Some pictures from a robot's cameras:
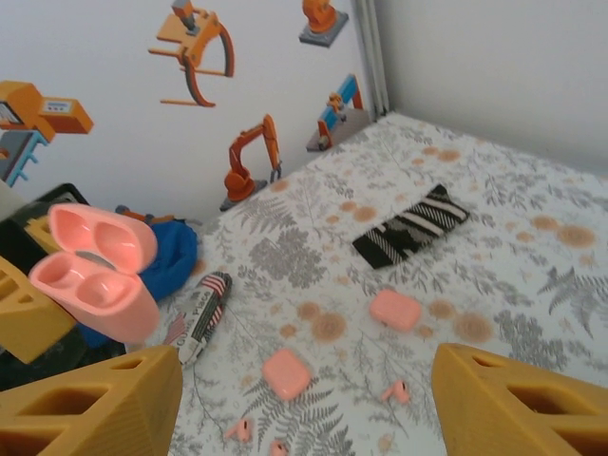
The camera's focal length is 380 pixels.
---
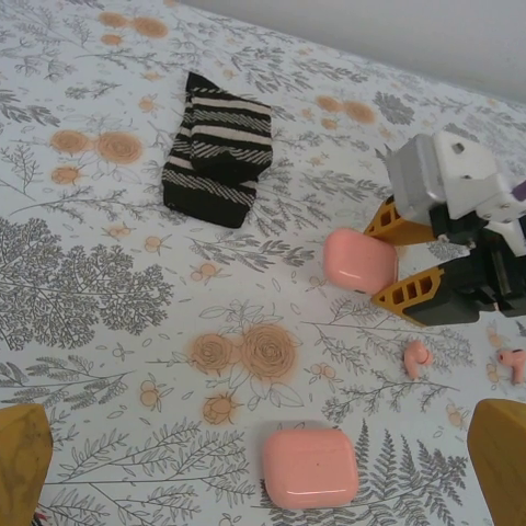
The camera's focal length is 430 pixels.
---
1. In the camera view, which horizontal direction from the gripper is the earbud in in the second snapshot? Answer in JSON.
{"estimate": "right"}
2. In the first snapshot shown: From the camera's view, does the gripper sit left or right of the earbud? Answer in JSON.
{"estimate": "left"}
